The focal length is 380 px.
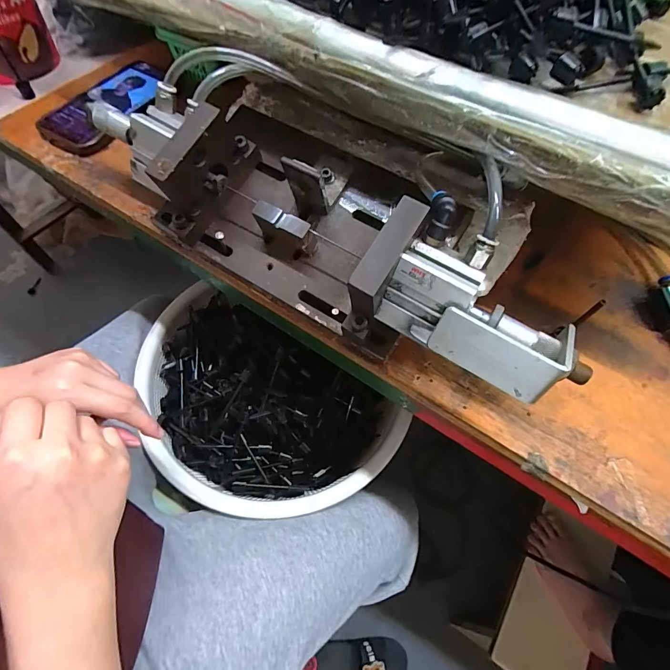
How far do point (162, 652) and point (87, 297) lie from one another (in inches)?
46.78

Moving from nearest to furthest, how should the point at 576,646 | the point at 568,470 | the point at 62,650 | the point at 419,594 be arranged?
the point at 62,650
the point at 568,470
the point at 576,646
the point at 419,594

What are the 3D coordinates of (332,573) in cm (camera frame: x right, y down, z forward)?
(-0.3, 23.8, 37.7)

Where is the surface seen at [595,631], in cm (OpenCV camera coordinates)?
(43.5, 49.4, 63.0)

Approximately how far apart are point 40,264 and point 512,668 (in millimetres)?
1562

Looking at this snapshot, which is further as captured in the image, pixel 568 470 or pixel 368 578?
pixel 368 578

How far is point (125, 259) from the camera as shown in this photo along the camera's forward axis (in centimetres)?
126.7

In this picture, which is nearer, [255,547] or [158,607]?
[158,607]

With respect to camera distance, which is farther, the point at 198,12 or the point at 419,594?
the point at 419,594

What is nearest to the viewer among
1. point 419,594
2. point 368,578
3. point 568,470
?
point 568,470

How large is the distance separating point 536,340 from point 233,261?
24.3cm

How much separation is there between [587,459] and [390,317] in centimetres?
18.2

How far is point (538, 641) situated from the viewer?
2.119ft

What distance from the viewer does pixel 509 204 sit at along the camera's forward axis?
0.328 metres

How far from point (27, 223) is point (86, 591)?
1.312 m

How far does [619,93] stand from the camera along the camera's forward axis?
26.8 centimetres

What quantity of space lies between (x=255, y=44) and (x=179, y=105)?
7.7 centimetres

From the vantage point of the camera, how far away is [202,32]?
30.7 centimetres

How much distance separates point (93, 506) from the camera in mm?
227

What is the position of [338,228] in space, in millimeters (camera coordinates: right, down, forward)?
(3, -90, 322)

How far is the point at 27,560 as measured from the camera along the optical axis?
0.205 m

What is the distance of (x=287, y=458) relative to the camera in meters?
0.465

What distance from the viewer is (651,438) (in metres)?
0.290
